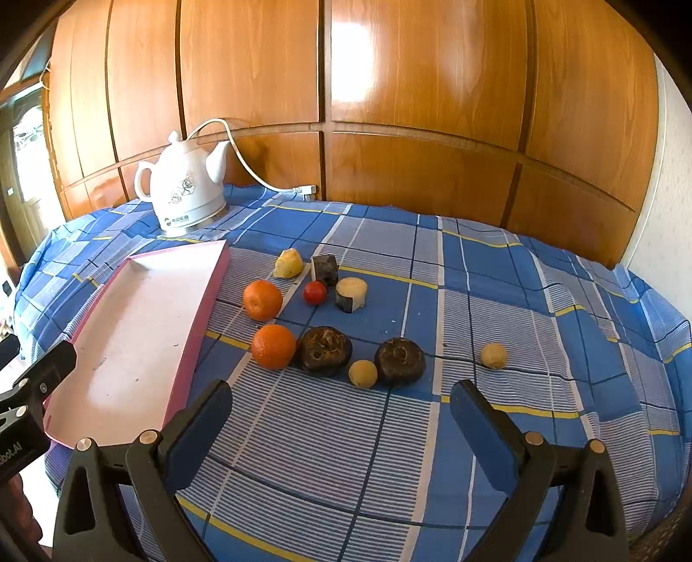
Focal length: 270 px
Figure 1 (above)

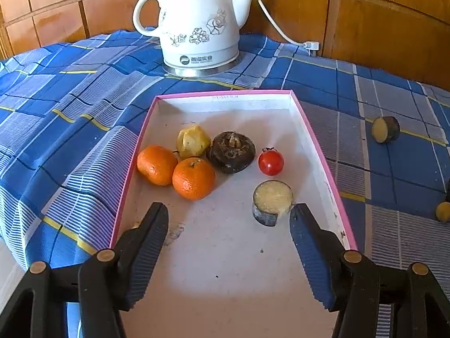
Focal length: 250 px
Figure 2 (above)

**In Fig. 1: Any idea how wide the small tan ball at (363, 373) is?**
Around 2.5cm, I'd say.

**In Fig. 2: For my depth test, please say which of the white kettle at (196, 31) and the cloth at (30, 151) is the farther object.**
I think the white kettle.

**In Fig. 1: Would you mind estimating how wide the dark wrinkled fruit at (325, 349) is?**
Something like 4.8cm.

